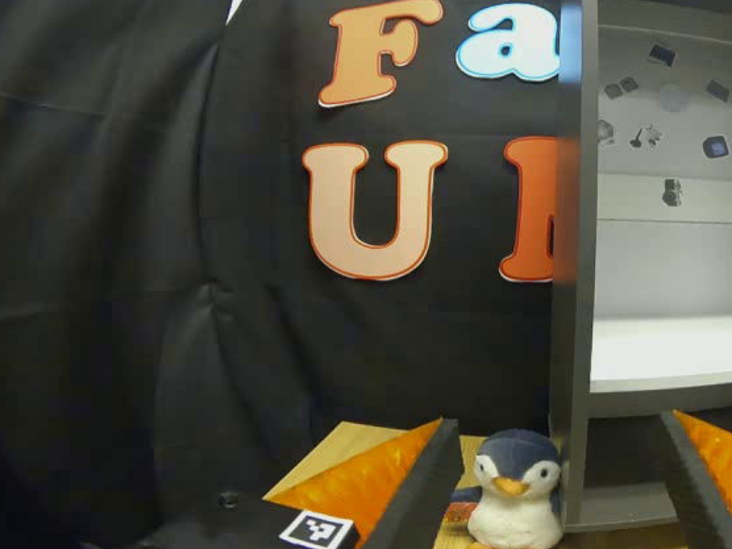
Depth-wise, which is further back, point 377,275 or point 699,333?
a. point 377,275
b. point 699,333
a
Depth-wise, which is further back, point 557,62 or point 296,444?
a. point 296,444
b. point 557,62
a
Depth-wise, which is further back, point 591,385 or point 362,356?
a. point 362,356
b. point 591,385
a
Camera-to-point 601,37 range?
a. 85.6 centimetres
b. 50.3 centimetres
b
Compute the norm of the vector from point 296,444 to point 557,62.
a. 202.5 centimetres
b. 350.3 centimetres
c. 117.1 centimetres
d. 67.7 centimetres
c
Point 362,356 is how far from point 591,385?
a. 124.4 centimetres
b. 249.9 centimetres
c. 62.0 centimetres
c
